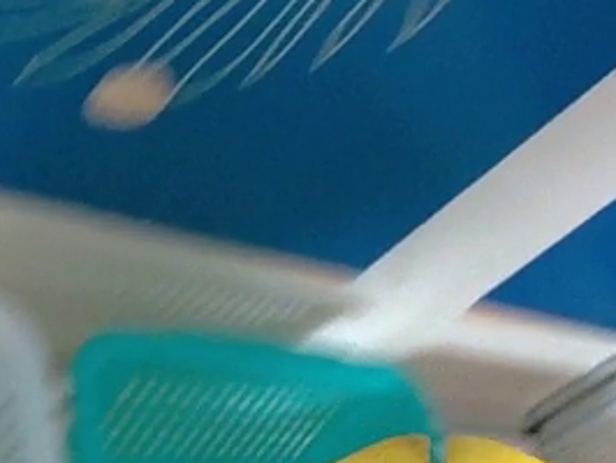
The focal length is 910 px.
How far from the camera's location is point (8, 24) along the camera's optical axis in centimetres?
37.9

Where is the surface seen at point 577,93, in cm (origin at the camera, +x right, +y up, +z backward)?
(15.6, 7.9, -50.9)

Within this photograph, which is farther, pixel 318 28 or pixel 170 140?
pixel 170 140

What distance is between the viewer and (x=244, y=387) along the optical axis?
0.56 meters

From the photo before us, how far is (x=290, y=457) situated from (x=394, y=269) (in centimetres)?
14.8

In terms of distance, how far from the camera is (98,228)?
50.7 cm

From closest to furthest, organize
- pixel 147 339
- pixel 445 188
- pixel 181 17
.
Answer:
pixel 181 17 < pixel 147 339 < pixel 445 188

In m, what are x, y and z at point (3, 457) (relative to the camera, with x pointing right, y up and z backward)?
(-0.134, -0.100, -0.437)

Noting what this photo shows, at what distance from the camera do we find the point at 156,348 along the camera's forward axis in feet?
1.67

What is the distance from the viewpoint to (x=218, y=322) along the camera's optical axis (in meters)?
0.62

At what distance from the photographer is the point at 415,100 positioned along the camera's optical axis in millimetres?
480

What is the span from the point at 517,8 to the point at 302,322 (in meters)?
0.30

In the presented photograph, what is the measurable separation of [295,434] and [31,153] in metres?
0.28

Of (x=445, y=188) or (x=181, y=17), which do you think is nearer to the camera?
(x=181, y=17)

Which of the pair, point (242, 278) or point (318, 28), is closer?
point (318, 28)

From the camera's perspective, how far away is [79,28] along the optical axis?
1.274 ft

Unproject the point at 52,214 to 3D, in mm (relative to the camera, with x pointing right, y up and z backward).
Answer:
(-130, 10, -489)

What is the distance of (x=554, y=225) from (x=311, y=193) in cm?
20.2

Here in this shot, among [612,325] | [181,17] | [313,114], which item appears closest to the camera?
[181,17]

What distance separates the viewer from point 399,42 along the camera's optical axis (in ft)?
1.44

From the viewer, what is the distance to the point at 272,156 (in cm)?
49.1

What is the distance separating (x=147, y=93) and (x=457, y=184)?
0.698ft

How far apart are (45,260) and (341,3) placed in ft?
0.74
